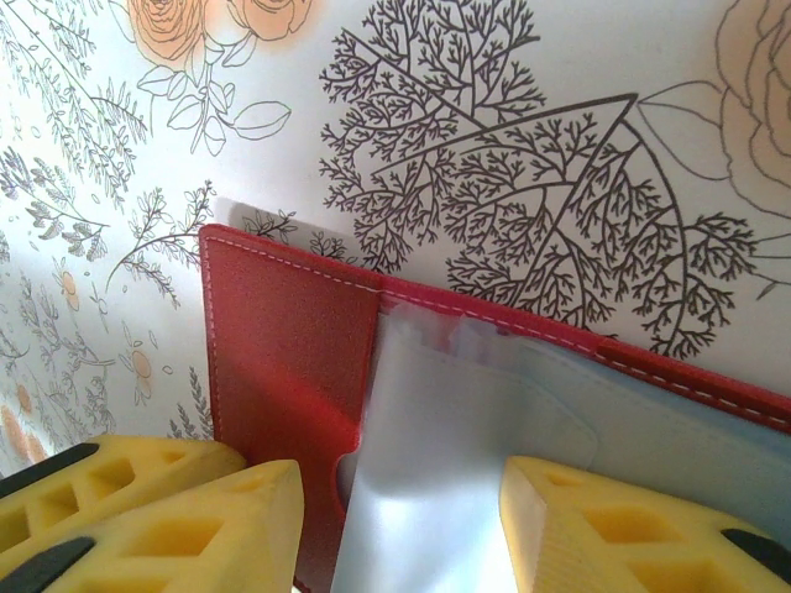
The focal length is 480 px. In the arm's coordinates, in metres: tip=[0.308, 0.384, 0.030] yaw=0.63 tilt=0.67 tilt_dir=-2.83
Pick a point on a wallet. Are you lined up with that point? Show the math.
Wallet: at (402, 388)
Spot straight below the gripper: (434, 454)
Error right in the picture ≈ -0.007 m
Error up in the picture ≈ 0.014 m
Picture right, in the arm's axes = (cos(yaw), sin(yaw)) = (cos(0.63), sin(0.63)) = (0.808, 0.589)
Picture up, in the arm's axes = (-sin(yaw), cos(yaw)) = (-0.589, 0.808)
Move = error right · picture right + error up · picture up = -0.007 · (0.808, 0.589) + 0.014 · (-0.589, 0.808) = (-0.014, 0.007) m
Goal = tip + move = (0.308, 0.384) + (-0.014, 0.007) = (0.294, 0.391) m
Length of the move = √((-0.014)² + 0.007²) = 0.016 m
Lined up (within 0.02 m)? 0.016 < 0.02, so yes
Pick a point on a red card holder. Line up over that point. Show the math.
Red card holder: at (292, 314)
Spot straight below the gripper: (434, 454)
Error right in the picture ≈ -0.039 m
Error up in the picture ≈ 0.025 m
Picture right, in the arm's axes = (cos(yaw), sin(yaw)) = (cos(0.63), sin(0.63)) = (0.808, 0.589)
Picture up, in the arm's axes = (-sin(yaw), cos(yaw)) = (-0.589, 0.808)
Move = error right · picture right + error up · picture up = -0.039 · (0.808, 0.589) + 0.025 · (-0.589, 0.808) = (-0.046, -0.003) m
Goal = tip + move = (0.308, 0.384) + (-0.046, -0.003) = (0.262, 0.381) m
Length of the move = √((-0.046)² + (-0.003)²) = 0.046 m
Lined up already (within 0.02 m)? 0.046 ≥ 0.02, so no
